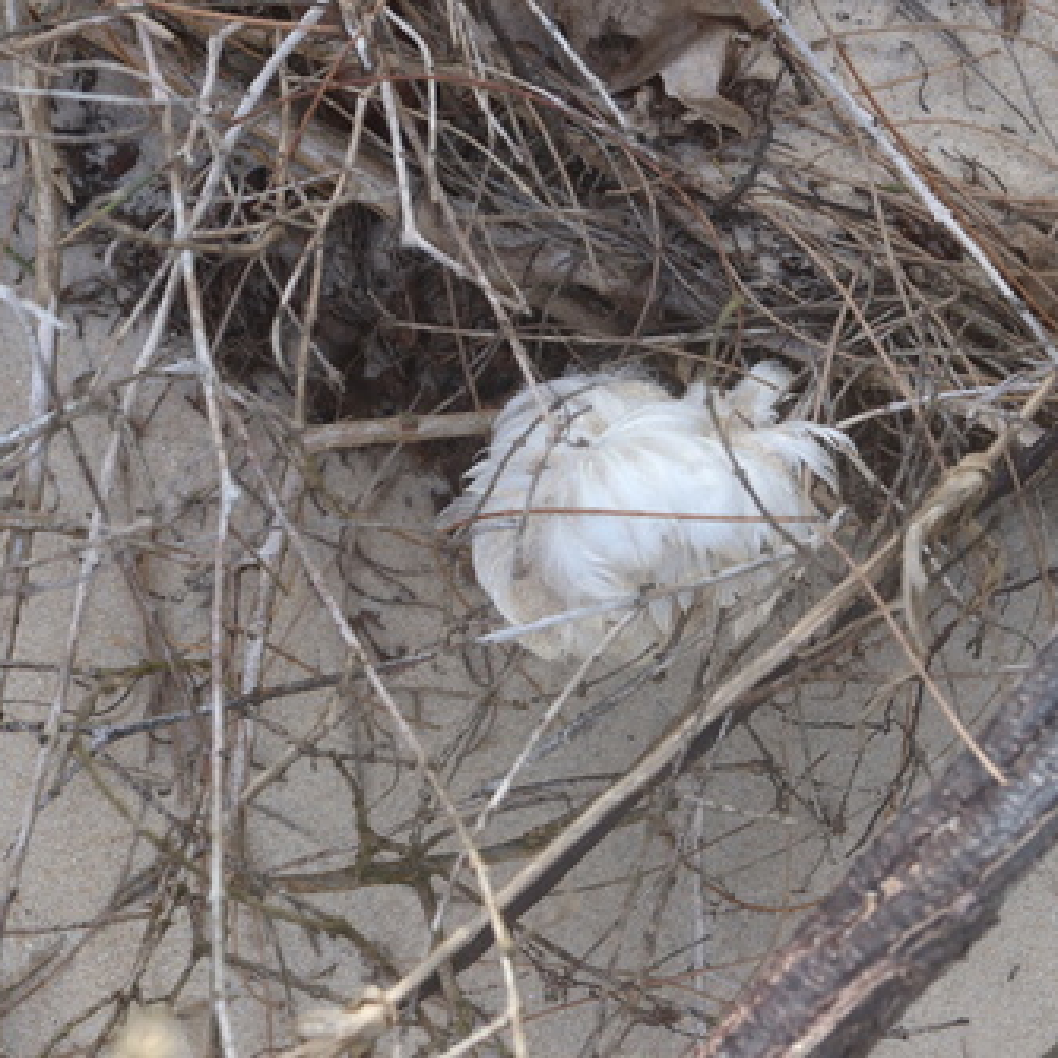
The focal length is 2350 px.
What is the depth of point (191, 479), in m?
1.026
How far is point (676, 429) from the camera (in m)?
0.912
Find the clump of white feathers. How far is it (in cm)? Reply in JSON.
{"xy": [641, 508], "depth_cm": 88.8}
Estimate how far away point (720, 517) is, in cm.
88.0
